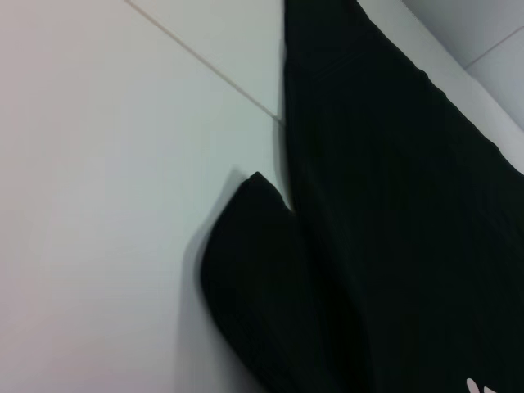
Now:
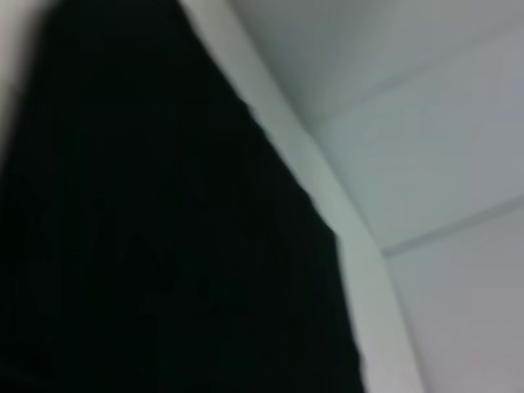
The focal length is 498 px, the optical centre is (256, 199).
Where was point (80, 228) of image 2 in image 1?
[373, 227]
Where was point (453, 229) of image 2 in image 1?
out of view
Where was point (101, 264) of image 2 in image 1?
[391, 251]
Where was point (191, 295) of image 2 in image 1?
[445, 263]
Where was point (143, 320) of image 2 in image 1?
[426, 288]
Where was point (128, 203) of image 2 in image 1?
[389, 199]
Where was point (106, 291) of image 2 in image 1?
[401, 271]
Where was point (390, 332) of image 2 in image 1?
out of view
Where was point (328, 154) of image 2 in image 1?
[500, 95]
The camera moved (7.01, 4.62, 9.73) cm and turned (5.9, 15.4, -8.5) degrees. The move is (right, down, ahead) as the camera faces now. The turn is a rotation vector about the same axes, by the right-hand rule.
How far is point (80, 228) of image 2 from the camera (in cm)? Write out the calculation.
Same point in image 1: (373, 227)
Lens distortion: small
Without the rotation = (373, 227) rotated by (-5.9, -15.4, 8.5) degrees = (229, 285)
Shift in x = 229 - 80 = 149 px
Pixels from centre = 229 - 256 = -27 px
Depth = (focal length * move right - pixels from centre * move ahead) / shift = (498 * 7.01 - (-27) * 9.73) / 149 = (3490.98 - (-262.71)) / 149 = 3753.69 / 149 = 25.2 cm
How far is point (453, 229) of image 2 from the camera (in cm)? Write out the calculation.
Same point in image 1: out of view, so can't triangulate
Estimated depth: about 104.0 cm
